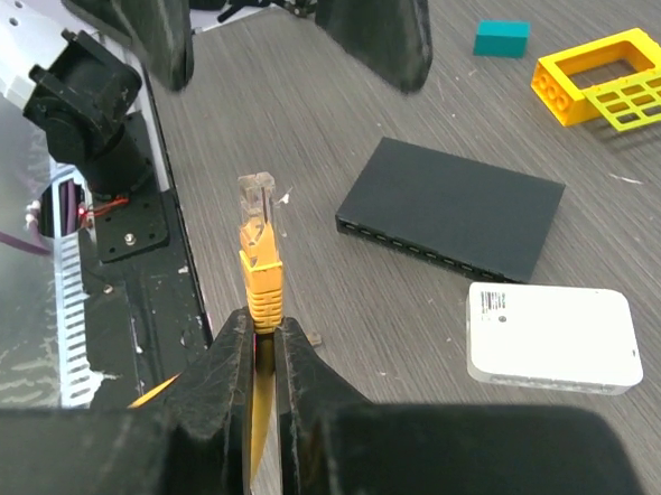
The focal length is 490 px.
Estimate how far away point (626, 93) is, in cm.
41.8
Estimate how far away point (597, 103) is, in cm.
40.9
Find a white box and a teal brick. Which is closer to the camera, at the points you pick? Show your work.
White box: pixel (552, 341), depth ~ 32.4 cm
Teal brick: pixel (500, 35), depth ~ 49.0 cm
Comparison: 32.4 < 49.0
Answer: white box
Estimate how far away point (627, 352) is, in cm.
31.1
